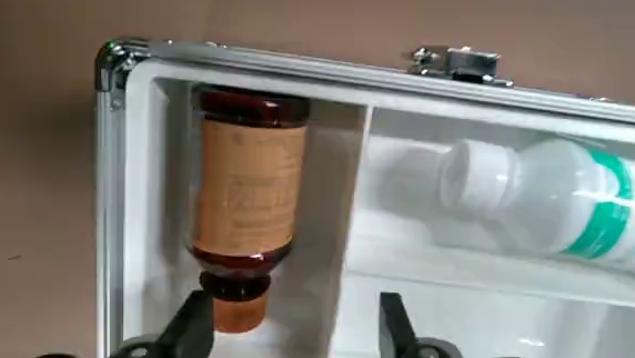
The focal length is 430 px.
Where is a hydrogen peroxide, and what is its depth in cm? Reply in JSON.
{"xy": [570, 206], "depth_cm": 15.4}
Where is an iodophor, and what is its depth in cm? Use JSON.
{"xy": [248, 189], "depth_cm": 15.3}
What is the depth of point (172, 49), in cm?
14.3
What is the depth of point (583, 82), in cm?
26.1
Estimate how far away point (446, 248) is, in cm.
20.2
